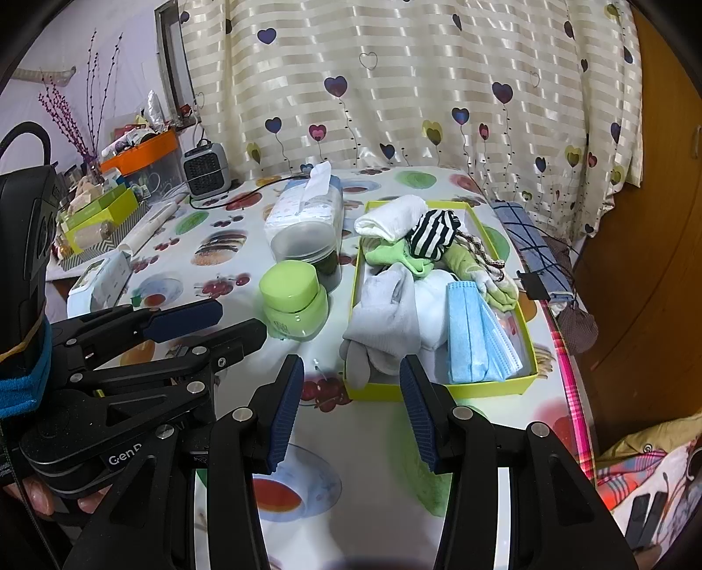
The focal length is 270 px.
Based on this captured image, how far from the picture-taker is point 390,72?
19.69 inches

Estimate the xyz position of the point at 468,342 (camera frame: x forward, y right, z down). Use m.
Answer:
(0.169, 0.081, 0.033)

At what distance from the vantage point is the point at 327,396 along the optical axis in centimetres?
21.1

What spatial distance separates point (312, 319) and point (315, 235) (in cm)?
9.1

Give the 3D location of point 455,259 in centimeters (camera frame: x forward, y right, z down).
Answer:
(23.6, 9.9, -3.2)

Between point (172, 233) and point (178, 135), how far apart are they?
1.680 feet

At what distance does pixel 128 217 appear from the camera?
553mm

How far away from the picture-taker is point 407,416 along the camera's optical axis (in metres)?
0.190

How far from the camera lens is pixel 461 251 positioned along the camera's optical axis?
0.233 metres

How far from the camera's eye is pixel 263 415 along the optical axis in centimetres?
7.6

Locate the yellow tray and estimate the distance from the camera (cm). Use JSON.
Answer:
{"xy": [487, 390], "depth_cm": 17.5}

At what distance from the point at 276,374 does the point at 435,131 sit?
27.82 inches

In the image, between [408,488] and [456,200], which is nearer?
[408,488]

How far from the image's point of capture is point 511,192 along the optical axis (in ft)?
2.278

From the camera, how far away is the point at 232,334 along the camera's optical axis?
0.419ft

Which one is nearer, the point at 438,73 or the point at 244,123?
the point at 438,73

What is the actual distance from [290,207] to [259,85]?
1.724ft
